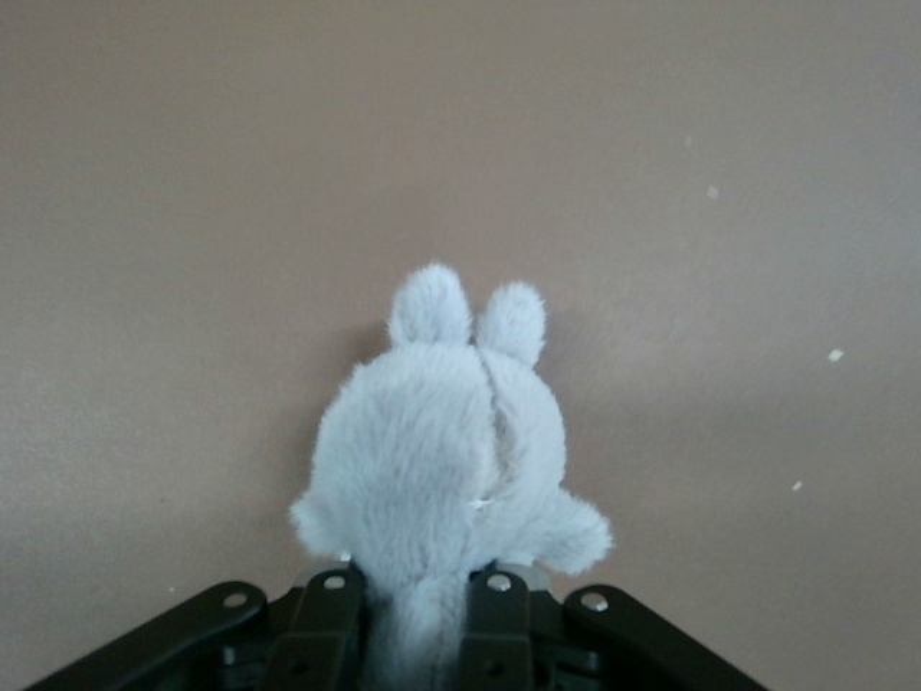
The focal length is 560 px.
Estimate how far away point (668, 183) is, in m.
0.225
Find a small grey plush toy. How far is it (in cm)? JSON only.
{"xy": [439, 457], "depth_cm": 12.4}
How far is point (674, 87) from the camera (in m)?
0.233
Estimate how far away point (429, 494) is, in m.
0.122
